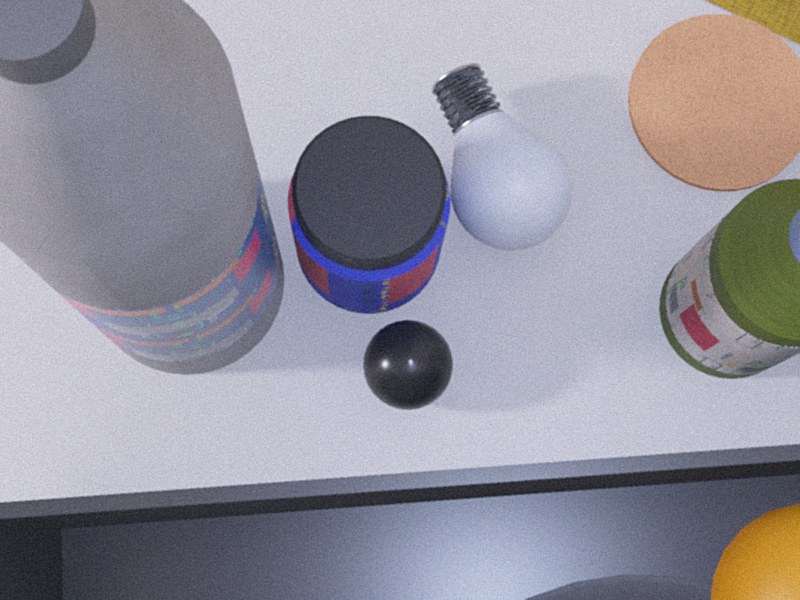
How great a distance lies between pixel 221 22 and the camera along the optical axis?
64.3 cm

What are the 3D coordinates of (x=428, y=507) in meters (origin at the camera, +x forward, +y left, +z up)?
(0.597, -0.013, -0.092)

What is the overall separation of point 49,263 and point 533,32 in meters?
0.325

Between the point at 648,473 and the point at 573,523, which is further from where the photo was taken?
the point at 573,523

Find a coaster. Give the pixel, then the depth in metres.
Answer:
[717,102], 0.637 metres

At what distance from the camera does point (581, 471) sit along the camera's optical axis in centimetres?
48.6

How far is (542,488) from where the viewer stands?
555 millimetres

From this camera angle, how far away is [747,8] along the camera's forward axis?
1380 millimetres

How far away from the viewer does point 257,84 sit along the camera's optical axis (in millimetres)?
637

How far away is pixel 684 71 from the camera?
25.18 inches

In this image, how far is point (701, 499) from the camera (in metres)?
0.601

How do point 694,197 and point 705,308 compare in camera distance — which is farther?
point 694,197

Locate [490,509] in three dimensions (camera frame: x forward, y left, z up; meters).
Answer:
(0.598, -0.040, -0.093)

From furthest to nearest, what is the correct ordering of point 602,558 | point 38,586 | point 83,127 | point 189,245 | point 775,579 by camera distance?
point 602,558 > point 38,586 > point 775,579 > point 189,245 > point 83,127

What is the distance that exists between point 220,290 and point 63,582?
0.186 meters

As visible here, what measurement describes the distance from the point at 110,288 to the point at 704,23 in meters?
0.350

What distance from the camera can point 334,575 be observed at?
0.591 meters

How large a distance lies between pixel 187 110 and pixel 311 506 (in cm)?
23.6

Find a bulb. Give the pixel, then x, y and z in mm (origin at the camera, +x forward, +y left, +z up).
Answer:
(500,167), at (576, -43, 57)
